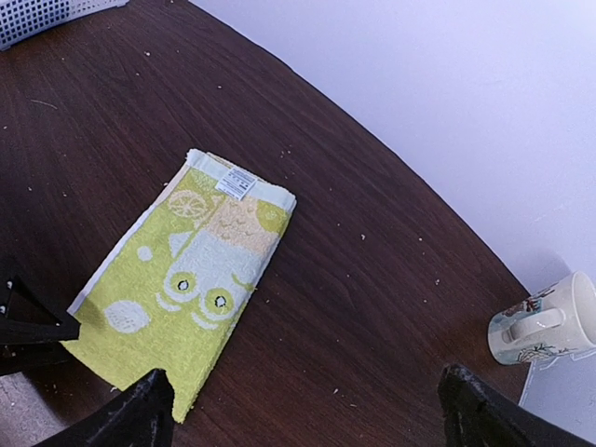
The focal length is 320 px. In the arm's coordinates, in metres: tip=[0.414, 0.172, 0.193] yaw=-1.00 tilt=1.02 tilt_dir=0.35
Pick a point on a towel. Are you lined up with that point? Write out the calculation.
Towel: pixel (162, 304)
Where the gripper would land if it went straight down: (237, 394)
Error right in the image ≈ -0.071 m
Error up in the image ≈ 0.068 m
Image right, in the arm's axes = (cos(yaw), sin(yaw)) = (cos(-1.00), sin(-1.00)) = (0.540, -0.841)
Image up, in the arm's axes = (-sin(yaw), cos(yaw)) = (0.841, 0.540)
Move = error right × image right + error up × image up = -0.071 × (0.540, -0.841) + 0.068 × (0.841, 0.540) = (0.019, 0.096) m
Target = tip + move = (0.414, 0.172) + (0.019, 0.096) = (0.433, 0.268) m
Distance to move = √(0.019² + 0.096²) = 0.098 m
Lined up (within 0.02 m)? 0.098 ≥ 0.02, so no
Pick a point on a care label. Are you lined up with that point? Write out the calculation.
Care label: pixel (237, 182)
Where the gripper would land if it went straight down: (237, 394)
Error right in the image ≈ -0.020 m
Error up in the image ≈ 0.200 m
Image right, in the arm's axes = (cos(yaw), sin(yaw)) = (cos(-1.00), sin(-1.00)) = (0.540, -0.841)
Image up, in the arm's axes = (-sin(yaw), cos(yaw)) = (0.841, 0.540)
Move = error right × image right + error up × image up = -0.020 × (0.540, -0.841) + 0.200 × (0.841, 0.540) = (0.157, 0.125) m
Target = tip + move = (0.414, 0.172) + (0.157, 0.125) = (0.571, 0.297) m
Distance to move = √(0.157² + 0.125²) = 0.201 m
Lined up (within 0.02 m)? 0.201 ≥ 0.02, so no
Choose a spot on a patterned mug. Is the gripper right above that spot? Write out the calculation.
Patterned mug: pixel (551, 325)
Where the gripper would land if it went straight down: (237, 394)
Error right in the image ≈ 0.285 m
Error up in the image ≈ 0.033 m
Image right, in the arm's axes = (cos(yaw), sin(yaw)) = (cos(-1.00), sin(-1.00)) = (0.540, -0.841)
Image up, in the arm's axes = (-sin(yaw), cos(yaw)) = (0.841, 0.540)
Move = error right × image right + error up × image up = 0.285 × (0.540, -0.841) + 0.033 × (0.841, 0.540) = (0.182, -0.222) m
Target = tip + move = (0.414, 0.172) + (0.182, -0.222) = (0.596, -0.050) m
Distance to move = √(0.182² + (-0.222)²) = 0.287 m
Lined up (within 0.02 m)? 0.287 ≥ 0.02, so no
